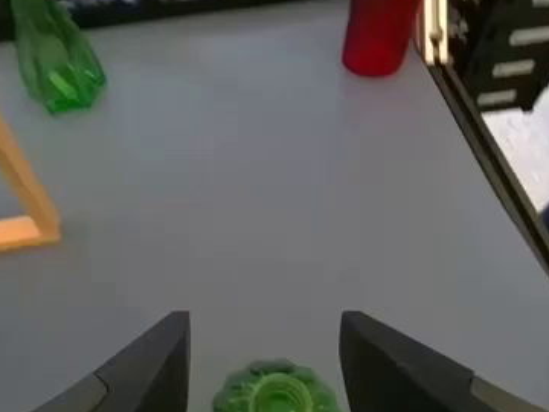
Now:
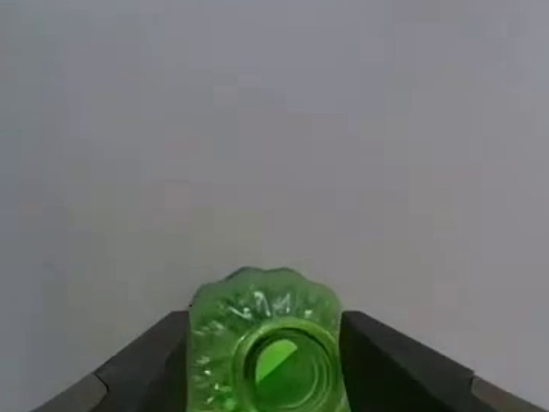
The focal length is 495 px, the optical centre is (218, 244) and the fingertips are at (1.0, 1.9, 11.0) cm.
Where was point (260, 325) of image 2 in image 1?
[261, 378]
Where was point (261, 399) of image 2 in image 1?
out of view
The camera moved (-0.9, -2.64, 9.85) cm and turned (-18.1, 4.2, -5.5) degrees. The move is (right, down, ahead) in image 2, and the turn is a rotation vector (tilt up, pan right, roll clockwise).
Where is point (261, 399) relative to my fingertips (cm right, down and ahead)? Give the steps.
Match in image 1: out of view, so can't triangulate
Estimated depth ≈ 10.9 cm
Right of the camera = (x - centre x) * depth / focal length = (261 - 218) * 10.9 / 495 = 0.9 cm
Down from the camera = (y - centre y) * depth / focal length = (399 - 244) * 10.9 / 495 = 3.4 cm
From the fingertips = (right, down, depth) - fingertips = (0.9, 3.4, 10.9) - (1.0, 1.9, 11.0) = (-0.1, 1.5, -0.1) cm
Between the fingers? maybe
